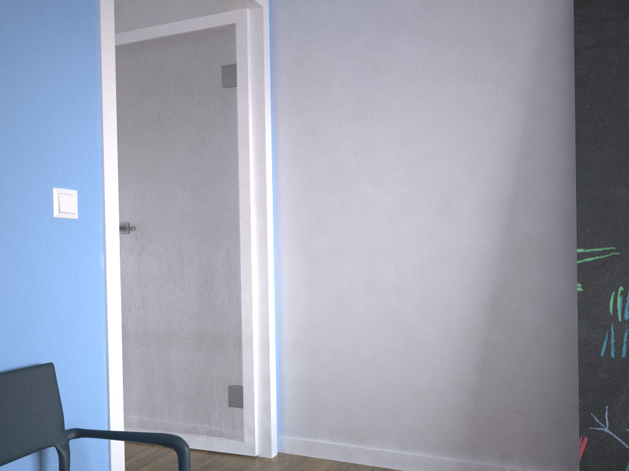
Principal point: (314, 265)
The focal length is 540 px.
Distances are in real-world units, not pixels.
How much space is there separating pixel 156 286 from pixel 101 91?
1.27m

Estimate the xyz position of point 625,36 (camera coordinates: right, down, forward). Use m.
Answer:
(1.10, -0.81, 1.92)

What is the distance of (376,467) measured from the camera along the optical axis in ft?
7.81

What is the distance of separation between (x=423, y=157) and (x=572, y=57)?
0.66 m

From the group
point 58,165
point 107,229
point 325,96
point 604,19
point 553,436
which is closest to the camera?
point 58,165

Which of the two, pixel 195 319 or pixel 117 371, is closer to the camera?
pixel 117 371

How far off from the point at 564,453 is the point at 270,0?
234 centimetres

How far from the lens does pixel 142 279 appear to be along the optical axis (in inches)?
107

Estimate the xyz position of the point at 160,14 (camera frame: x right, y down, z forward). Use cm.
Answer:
(-80, -131, 283)

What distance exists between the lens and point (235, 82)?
252 centimetres

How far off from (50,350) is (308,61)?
1706 mm

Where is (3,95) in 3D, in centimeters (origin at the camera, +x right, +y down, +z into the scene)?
(-76, -41, 132)

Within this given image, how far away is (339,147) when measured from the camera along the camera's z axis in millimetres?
2439

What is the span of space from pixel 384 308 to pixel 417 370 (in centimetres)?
30

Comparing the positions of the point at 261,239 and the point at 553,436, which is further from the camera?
the point at 261,239

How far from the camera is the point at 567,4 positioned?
2.05 metres

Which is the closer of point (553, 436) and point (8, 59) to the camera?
point (8, 59)

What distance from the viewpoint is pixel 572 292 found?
2065 mm

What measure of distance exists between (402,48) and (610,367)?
4.91 feet

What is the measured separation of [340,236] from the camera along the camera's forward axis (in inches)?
96.3

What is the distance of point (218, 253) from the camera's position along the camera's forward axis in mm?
2573

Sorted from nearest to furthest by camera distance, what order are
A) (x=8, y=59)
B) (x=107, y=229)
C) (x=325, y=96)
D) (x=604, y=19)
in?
(x=8, y=59) → (x=107, y=229) → (x=604, y=19) → (x=325, y=96)

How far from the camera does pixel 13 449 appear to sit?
1251mm
